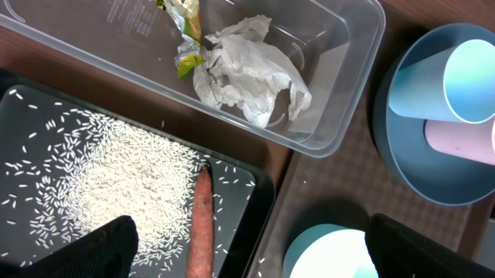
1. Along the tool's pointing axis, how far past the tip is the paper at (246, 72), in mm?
147 mm
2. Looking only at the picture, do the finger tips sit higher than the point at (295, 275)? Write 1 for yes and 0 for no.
1
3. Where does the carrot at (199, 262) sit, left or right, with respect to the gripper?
Left
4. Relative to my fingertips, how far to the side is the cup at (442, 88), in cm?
Right: 17.9 cm
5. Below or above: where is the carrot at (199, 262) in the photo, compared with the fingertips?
Below
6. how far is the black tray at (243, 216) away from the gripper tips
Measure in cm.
18.8 cm
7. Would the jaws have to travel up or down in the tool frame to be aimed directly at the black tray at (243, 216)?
Down
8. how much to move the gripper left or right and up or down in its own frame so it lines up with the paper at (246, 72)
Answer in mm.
Left: 2 mm, up: 29 mm
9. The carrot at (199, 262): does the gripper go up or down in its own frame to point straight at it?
Down
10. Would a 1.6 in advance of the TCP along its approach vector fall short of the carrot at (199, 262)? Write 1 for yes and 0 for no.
1
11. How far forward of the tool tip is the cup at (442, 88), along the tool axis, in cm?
15.6 cm
